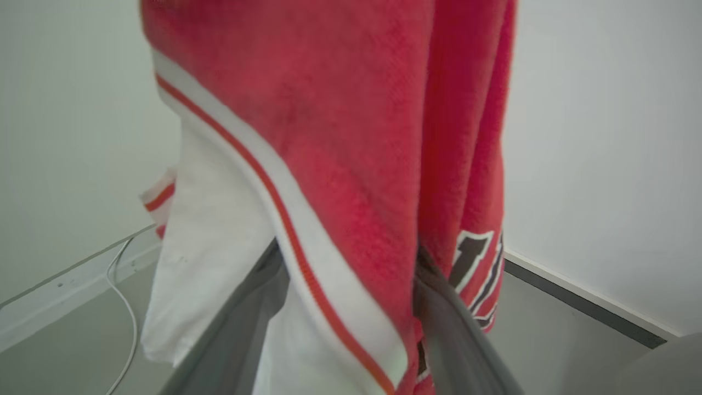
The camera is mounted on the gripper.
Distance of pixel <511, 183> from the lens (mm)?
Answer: 610mm
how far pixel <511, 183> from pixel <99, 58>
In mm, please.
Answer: 803mm
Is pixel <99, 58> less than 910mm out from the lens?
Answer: yes
